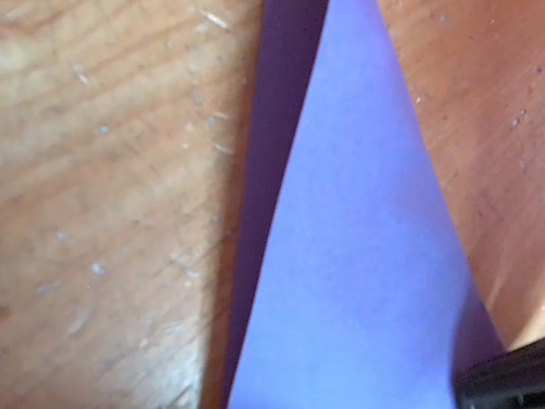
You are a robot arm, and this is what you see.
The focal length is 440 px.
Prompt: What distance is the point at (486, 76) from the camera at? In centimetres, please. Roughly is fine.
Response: roughly 14 centimetres

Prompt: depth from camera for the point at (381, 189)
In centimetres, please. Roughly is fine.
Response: roughly 11 centimetres

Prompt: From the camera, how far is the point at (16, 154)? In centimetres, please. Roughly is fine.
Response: roughly 7 centimetres

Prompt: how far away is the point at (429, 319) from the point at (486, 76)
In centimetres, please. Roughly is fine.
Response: roughly 8 centimetres

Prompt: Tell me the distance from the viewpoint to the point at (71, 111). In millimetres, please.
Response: roughly 74 millimetres

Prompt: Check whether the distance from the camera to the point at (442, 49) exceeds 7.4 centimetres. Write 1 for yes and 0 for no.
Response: 1

